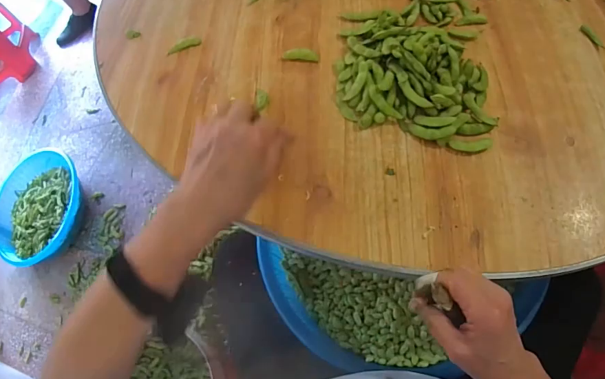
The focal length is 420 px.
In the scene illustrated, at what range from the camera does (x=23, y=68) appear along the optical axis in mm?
1684

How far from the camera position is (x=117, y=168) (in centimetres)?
140.8

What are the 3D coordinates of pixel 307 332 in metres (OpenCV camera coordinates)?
(0.005, 0.187, 0.532)

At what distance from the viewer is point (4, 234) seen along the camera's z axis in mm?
1219

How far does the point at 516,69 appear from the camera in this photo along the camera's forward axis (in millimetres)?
471

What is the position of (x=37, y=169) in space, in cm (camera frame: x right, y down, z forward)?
(-103.8, -10.6, 142.4)

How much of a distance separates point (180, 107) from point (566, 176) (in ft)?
1.52

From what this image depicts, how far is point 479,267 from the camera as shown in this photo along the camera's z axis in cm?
38.3

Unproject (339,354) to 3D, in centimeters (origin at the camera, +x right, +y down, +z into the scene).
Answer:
(4.8, 21.5, 52.3)

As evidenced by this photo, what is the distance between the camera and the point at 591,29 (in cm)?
48.9

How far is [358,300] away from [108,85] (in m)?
0.47

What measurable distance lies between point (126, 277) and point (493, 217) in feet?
1.15

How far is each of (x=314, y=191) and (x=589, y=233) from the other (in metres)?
0.30

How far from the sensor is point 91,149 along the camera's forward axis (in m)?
1.46

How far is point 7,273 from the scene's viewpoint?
4.363 ft

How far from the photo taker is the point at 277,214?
43.4 centimetres
